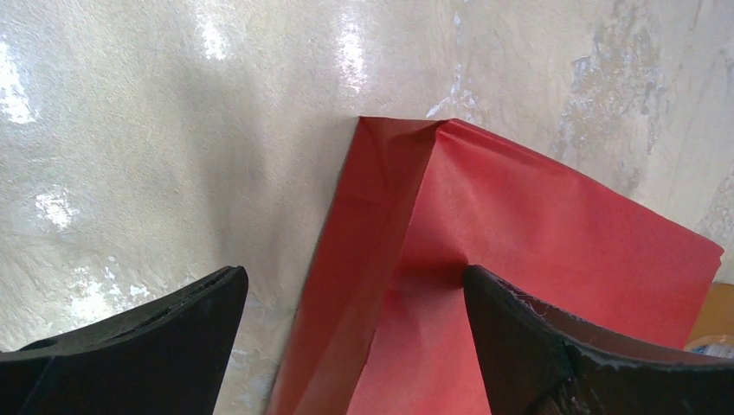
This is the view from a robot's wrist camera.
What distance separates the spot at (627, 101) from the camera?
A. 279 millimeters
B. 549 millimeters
A
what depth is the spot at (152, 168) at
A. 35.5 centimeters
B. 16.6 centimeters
B
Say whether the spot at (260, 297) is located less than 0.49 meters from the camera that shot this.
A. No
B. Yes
B
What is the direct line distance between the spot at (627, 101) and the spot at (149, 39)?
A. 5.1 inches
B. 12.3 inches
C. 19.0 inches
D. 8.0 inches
B
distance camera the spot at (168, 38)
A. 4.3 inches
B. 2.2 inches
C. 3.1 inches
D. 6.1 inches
D
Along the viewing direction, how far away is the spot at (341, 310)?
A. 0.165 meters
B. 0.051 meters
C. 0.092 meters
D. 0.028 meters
A
